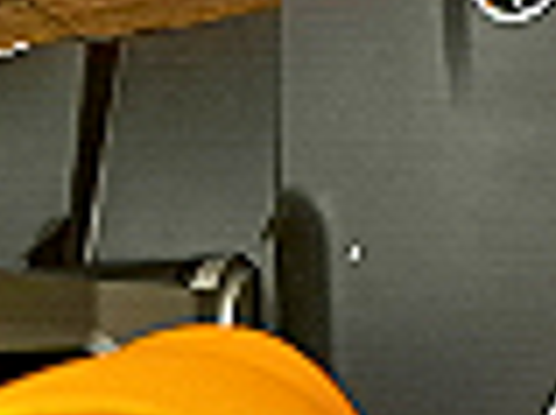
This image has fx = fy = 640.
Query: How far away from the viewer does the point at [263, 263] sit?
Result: Approx. 41.1 centimeters.
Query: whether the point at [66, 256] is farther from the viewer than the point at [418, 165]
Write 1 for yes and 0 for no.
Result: 1
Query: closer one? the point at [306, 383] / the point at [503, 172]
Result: The point at [306, 383].
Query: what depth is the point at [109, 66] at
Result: Approx. 61.7 centimeters.
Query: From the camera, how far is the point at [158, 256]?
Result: Approx. 53.1 centimeters.
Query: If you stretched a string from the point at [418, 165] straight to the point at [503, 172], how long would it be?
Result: Approx. 5.5 centimeters.
